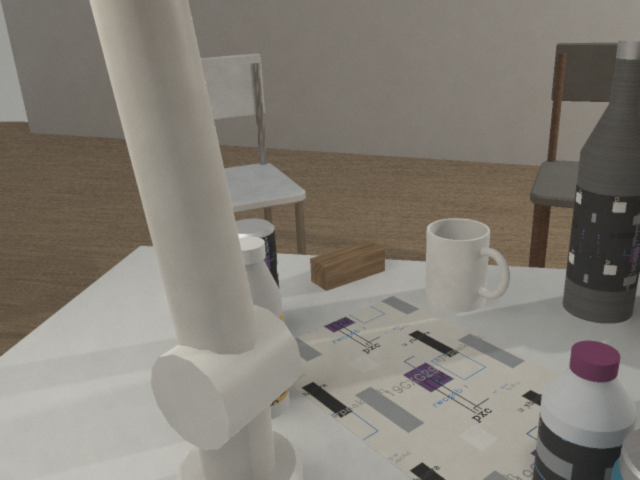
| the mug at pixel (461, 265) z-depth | 0.71 meters. |
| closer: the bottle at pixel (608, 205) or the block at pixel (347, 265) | The bottle. |
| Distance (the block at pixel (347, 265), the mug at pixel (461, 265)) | 0.16 meters. |
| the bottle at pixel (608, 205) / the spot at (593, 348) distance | 0.28 meters. |
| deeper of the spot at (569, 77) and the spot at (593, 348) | The spot at (569, 77). |
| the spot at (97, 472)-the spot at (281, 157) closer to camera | The spot at (97, 472). |
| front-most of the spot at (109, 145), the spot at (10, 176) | The spot at (10, 176). |
